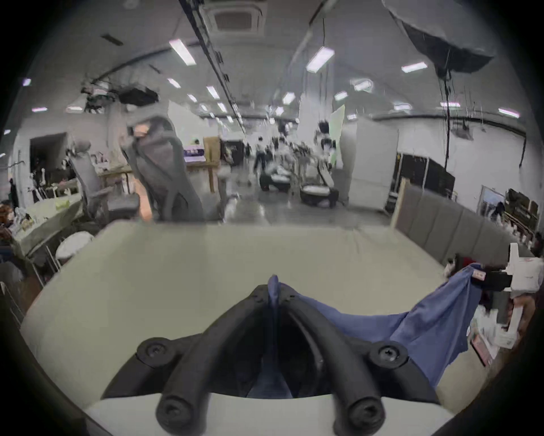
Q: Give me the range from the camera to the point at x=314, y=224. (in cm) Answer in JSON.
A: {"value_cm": 216.7}
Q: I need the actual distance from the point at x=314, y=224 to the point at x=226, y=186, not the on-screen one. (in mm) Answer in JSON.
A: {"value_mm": 1482}
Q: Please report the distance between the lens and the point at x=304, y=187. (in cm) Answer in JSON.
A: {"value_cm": 285.2}
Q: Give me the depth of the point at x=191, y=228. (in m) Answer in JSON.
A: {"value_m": 0.779}
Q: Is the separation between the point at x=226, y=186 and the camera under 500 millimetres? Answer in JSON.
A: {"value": false}
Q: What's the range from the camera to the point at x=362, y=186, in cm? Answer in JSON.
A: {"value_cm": 277.9}
